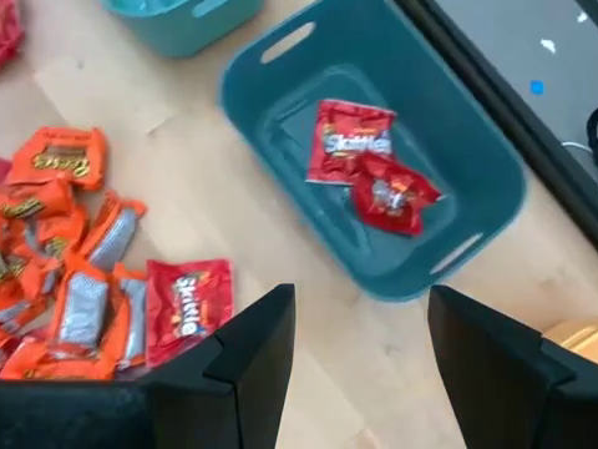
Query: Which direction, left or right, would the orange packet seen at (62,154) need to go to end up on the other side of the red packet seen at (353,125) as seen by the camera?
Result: right
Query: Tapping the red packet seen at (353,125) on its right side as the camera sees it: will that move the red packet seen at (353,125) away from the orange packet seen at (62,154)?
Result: no
